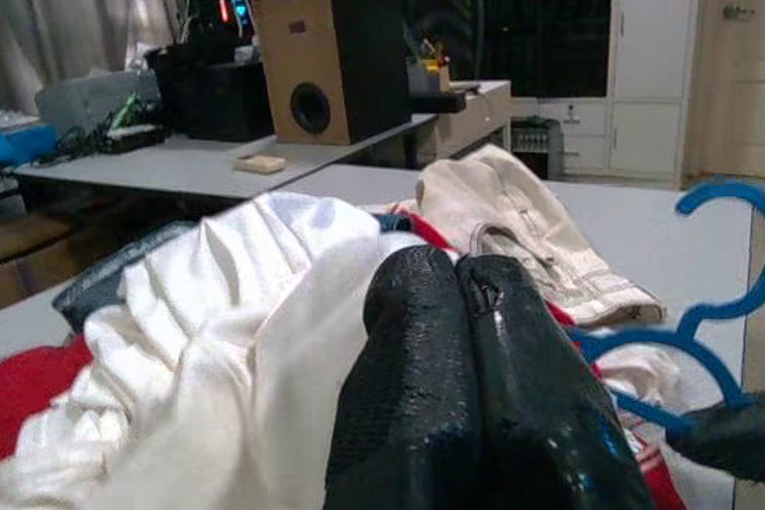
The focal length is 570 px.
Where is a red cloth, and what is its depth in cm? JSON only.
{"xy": [13, 389], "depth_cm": 39.0}
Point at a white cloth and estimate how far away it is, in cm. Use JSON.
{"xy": [507, 202], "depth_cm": 63.3}
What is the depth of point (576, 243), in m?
0.588
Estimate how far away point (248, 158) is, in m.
1.099
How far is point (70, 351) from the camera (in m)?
0.418
